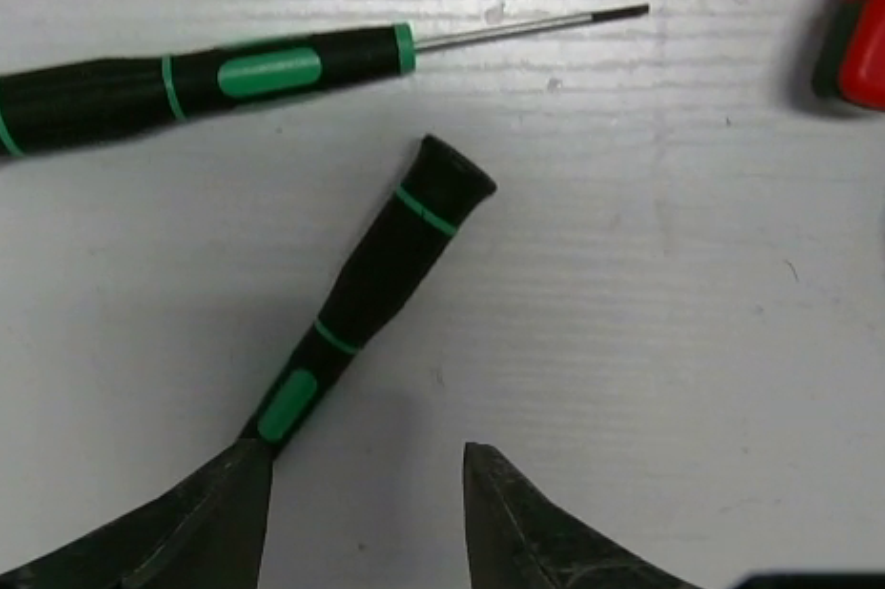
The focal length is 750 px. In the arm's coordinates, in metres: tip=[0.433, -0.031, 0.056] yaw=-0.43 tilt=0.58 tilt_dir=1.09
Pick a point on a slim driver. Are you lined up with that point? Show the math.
Slim driver: at (176, 81)
Where the gripper would land: (365, 397)
Gap right in the image ≈ -0.037 m
Gap up in the image ≈ 0.073 m
Image right, in the arm's axes = (cos(yaw), sin(yaw)) = (cos(-0.43), sin(-0.43)) = (0.909, -0.417)
Image up, in the arm's axes = (-sin(yaw), cos(yaw)) = (0.417, 0.909)
Move = gap right × image right + gap up × image up = -0.037 × (0.909, -0.417) + 0.073 × (0.417, 0.909) = (-0.003, 0.082) m
New position = tip + move = (0.433, -0.031) + (-0.003, 0.082) = (0.430, 0.051) m
Distance to move = √((-0.003)² + 0.082²) = 0.082 m
Lined up (within 0.02 m)? 0.082 ≥ 0.02, so no
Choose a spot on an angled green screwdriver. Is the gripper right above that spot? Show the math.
Angled green screwdriver: at (367, 275)
Where the gripper would land: (365, 397)
Gap right in the image ≈ 0.002 m
Gap up in the image ≈ 0.033 m
Image right, in the arm's axes = (cos(yaw), sin(yaw)) = (cos(-0.43), sin(-0.43)) = (0.909, -0.417)
Image up, in the arm's axes = (-sin(yaw), cos(yaw)) = (0.417, 0.909)
Move = gap right × image right + gap up × image up = 0.002 × (0.909, -0.417) + 0.033 × (0.417, 0.909) = (0.016, 0.029) m
New position = tip + move = (0.433, -0.031) + (0.016, 0.029) = (0.449, -0.002) m
Distance to move = √(0.016² + 0.029²) = 0.033 m
Lined up (within 0.02 m)? 0.033 ≥ 0.02, so no
